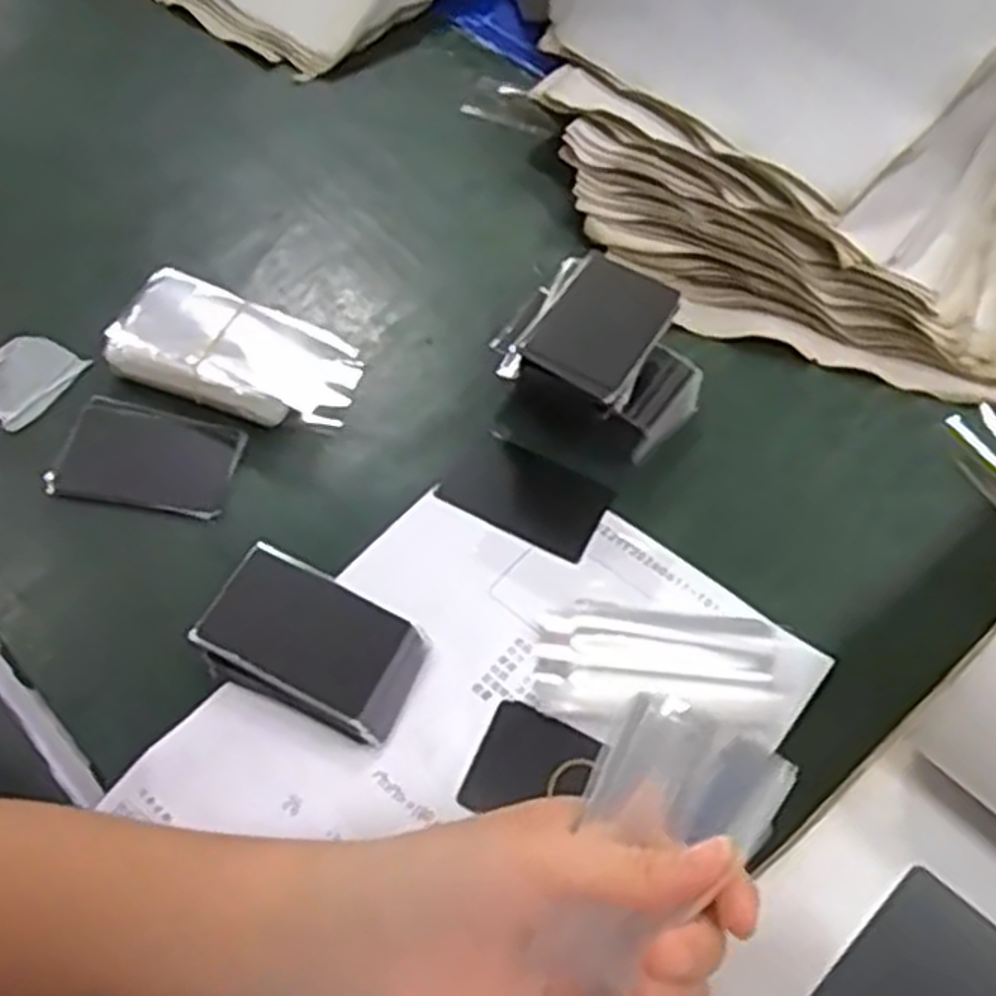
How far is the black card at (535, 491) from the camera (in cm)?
52.6
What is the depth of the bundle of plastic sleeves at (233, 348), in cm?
54.6
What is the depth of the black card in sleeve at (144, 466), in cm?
51.9
